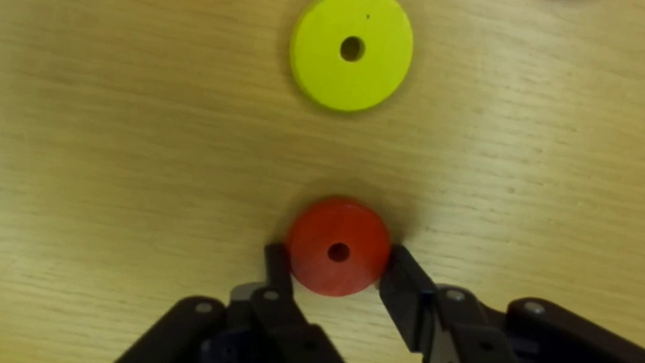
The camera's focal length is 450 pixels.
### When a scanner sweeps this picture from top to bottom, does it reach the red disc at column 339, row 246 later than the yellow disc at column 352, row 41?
yes

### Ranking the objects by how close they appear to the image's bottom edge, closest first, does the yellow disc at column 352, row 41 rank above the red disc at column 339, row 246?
no

